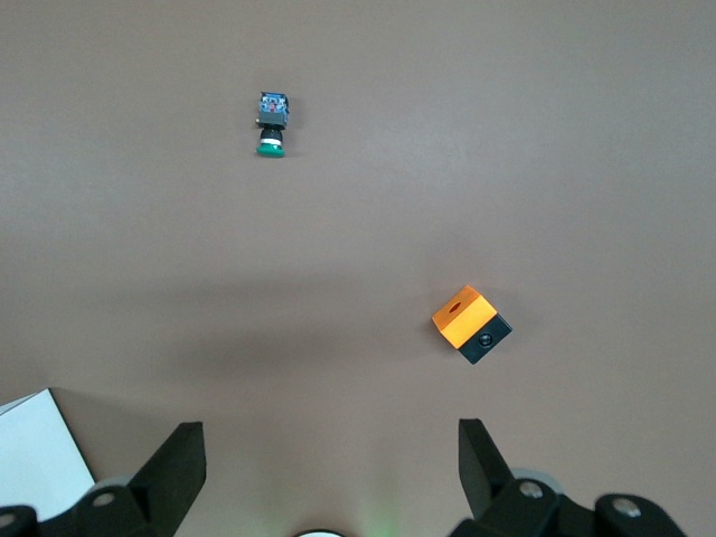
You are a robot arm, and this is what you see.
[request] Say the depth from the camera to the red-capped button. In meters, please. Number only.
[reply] no red-capped button in view
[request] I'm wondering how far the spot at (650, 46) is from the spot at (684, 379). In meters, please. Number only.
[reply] 0.48
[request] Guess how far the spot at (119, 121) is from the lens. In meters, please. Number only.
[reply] 0.59
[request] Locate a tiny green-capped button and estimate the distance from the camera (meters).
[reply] (271, 123), 0.57m
